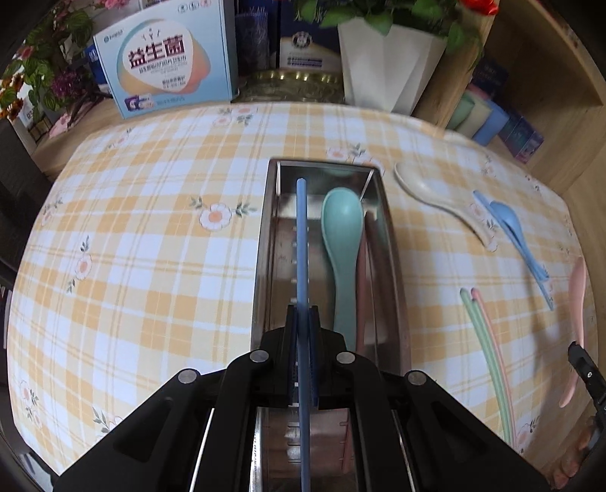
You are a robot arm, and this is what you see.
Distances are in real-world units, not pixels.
> The spot at pixel (364, 259) is how far from the spot at pixel (382, 147)? Tell me briefly.
About 17.4 centimeters apart.
> The spot at pixel (296, 320) and the spot at pixel (378, 310): distance? Tell me briefly.
approx 7.8 centimeters
> which is nearer, the spot at pixel (296, 320) or the spot at pixel (480, 268)
Tell me briefly.
The spot at pixel (296, 320), by the look of it.
> Judging from the image, how far is the spot at pixel (417, 268) from the spot at pixel (165, 357)? Tell me briefly.
Roughly 22.9 centimeters in a straight line.
> What's the distance from my viewpoint to the spot at pixel (378, 310)? Tell me briefly.
Around 16.5 centimeters.
> Who's farther from the camera here, the spot at pixel (382, 147) or the spot at pixel (417, 268)? Answer in a sentence.
The spot at pixel (382, 147) is deeper.
